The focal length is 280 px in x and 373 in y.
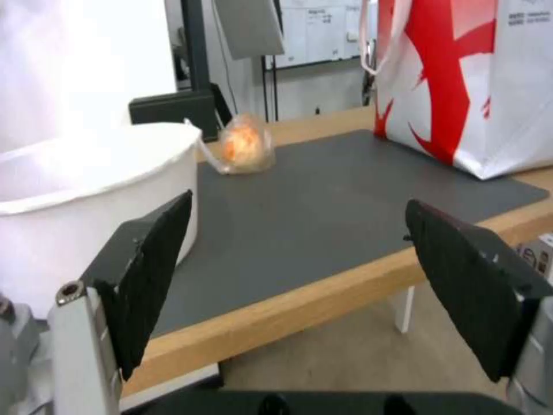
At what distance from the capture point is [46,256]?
0.21 meters

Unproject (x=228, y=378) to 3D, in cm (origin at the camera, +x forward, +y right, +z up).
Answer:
(114.0, -19.3, -52.1)

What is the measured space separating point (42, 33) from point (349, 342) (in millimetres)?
1285

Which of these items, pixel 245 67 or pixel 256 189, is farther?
pixel 245 67

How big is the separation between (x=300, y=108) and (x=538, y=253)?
7.966ft

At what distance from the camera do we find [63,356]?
6.1 centimetres

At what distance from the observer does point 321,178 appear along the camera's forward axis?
461 millimetres

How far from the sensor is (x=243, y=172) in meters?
0.49

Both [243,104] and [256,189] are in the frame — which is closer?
[256,189]

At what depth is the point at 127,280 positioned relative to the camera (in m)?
0.08

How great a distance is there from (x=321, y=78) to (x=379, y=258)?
10.720ft

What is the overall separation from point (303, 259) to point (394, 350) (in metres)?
1.07

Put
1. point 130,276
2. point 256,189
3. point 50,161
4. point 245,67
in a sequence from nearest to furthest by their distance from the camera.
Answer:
point 130,276
point 50,161
point 256,189
point 245,67

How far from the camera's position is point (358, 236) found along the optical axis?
0.32 m

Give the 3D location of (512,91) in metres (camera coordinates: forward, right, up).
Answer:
(0.370, 0.316, 0.116)

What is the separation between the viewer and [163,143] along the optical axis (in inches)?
14.79

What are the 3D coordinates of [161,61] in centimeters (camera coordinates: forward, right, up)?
(75.6, -30.9, 29.6)

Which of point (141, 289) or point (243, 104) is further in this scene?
point (243, 104)

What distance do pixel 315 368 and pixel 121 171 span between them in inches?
39.01

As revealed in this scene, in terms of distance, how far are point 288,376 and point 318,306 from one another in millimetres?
974

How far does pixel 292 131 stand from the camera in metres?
0.73

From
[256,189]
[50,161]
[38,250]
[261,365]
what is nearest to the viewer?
[38,250]

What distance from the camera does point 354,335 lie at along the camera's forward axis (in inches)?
49.13
